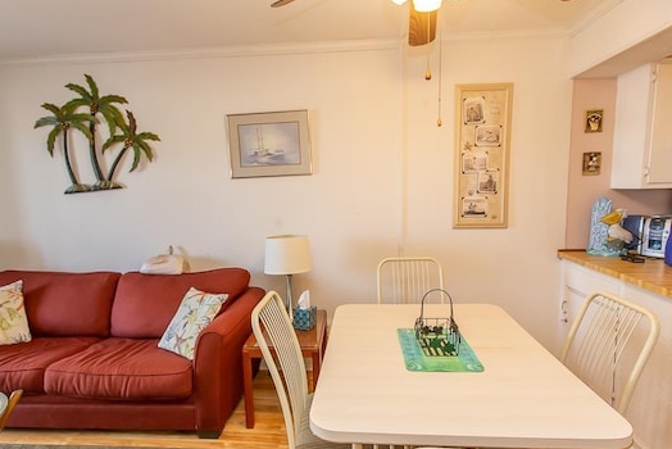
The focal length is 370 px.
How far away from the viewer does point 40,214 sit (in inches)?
116

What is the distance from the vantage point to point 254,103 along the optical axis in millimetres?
2777

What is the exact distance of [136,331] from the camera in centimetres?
249

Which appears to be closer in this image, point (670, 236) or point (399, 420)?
point (399, 420)

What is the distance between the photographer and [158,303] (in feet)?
8.25

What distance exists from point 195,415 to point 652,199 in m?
3.27

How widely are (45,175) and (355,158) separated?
8.03 ft

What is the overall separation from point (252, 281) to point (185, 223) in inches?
27.2

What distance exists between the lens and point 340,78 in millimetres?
2714

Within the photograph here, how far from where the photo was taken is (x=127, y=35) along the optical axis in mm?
2504

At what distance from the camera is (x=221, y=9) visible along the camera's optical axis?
2189 millimetres

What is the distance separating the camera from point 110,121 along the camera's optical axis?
9.20ft

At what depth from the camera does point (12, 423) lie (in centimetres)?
208

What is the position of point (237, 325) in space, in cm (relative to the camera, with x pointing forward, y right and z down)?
(219, -59, 61)

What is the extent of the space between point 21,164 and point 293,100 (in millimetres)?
2218

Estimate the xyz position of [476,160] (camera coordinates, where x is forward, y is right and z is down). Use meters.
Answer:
(2.67, 1.01, -0.45)

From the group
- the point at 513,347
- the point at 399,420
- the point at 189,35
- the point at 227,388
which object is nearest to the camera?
the point at 399,420

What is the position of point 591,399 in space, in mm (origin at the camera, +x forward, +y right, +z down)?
(1090, 773, 530)

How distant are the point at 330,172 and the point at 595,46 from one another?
1825 millimetres

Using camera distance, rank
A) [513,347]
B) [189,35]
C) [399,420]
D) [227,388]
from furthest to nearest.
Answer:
[189,35], [227,388], [513,347], [399,420]

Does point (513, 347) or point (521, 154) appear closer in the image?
point (513, 347)

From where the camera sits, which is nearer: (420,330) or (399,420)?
(399,420)

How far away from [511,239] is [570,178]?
574mm
